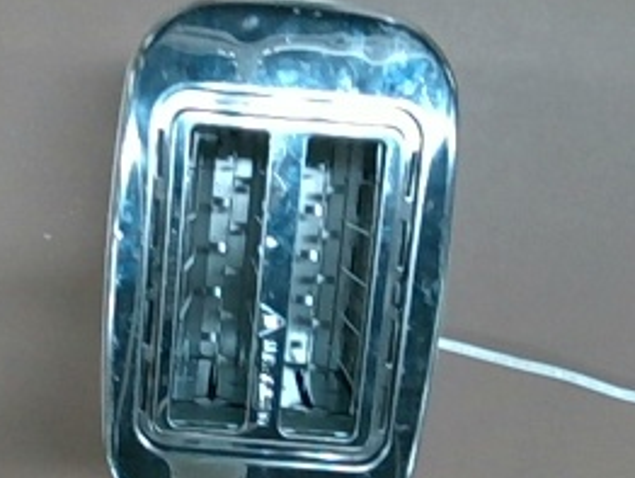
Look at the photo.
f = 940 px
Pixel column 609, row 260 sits 62.6 cm from the camera.
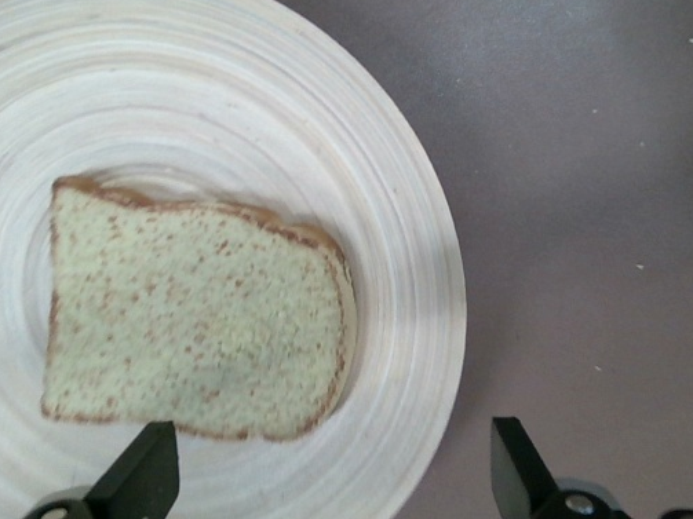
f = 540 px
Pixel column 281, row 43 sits 21.4 cm from the camera.
